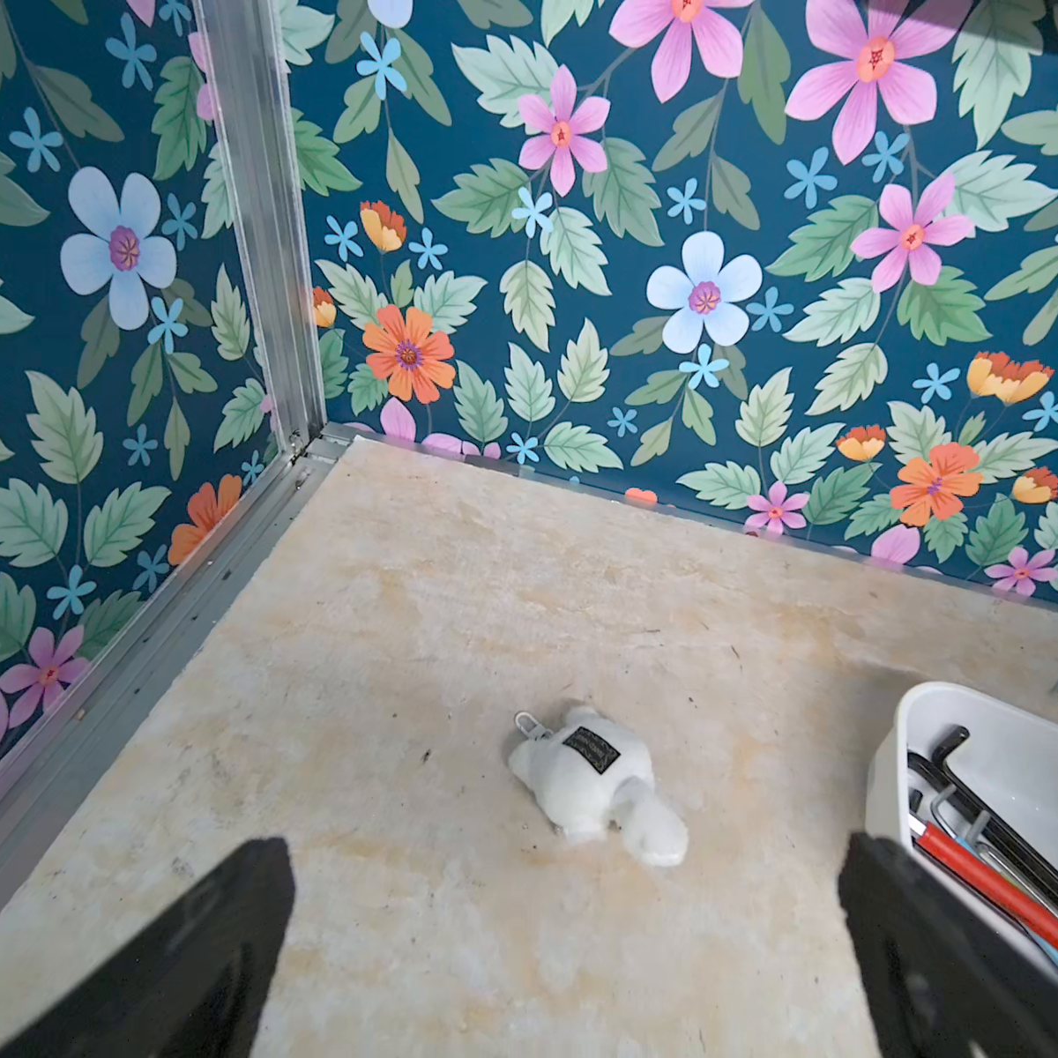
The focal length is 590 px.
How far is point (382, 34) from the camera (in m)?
0.404
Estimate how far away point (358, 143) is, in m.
0.447
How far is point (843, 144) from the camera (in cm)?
40.2
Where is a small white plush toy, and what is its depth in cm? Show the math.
Location: (584, 765)
Endpoints: (554, 823), (648, 750)
Size in the image = √((648 − 554)² + (823 − 750)²) = 119 px
Real size ≈ 6.3 cm
Depth = focal length × real size ÷ size in the image = 590 × 6.3 ÷ 119 = 31.2 cm
